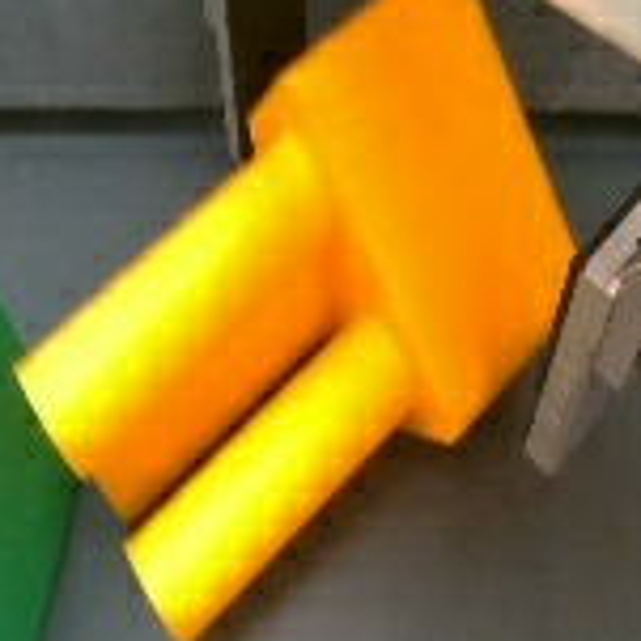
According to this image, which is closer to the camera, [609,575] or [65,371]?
[65,371]

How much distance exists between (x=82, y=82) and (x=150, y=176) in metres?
0.033

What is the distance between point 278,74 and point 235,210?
0.047m

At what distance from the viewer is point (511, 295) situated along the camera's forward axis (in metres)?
0.134

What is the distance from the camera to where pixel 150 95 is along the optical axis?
21.7 centimetres

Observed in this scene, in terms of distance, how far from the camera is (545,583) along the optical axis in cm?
13.8

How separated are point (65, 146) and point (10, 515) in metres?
0.119

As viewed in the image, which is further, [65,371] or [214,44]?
[214,44]

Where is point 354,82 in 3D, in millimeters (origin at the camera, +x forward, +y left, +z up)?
(125, -6, 32)

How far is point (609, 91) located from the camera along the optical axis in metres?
0.197

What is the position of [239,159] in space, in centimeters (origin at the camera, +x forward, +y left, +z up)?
(16.6, 1.9, 2.9)

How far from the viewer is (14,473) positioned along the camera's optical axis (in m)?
0.135

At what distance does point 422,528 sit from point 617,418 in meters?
0.053

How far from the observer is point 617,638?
13.1 cm

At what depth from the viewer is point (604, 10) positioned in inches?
2.68

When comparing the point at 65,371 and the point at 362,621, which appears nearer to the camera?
the point at 65,371

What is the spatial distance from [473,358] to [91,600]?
0.303ft

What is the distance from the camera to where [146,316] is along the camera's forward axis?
119 mm

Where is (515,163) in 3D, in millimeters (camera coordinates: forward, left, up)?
(135, -40, 24)

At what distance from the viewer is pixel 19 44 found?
222 mm

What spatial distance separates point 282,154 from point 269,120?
0.041ft

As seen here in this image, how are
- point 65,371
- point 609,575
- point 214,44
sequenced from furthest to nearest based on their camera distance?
point 214,44, point 609,575, point 65,371

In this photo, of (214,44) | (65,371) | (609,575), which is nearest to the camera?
(65,371)
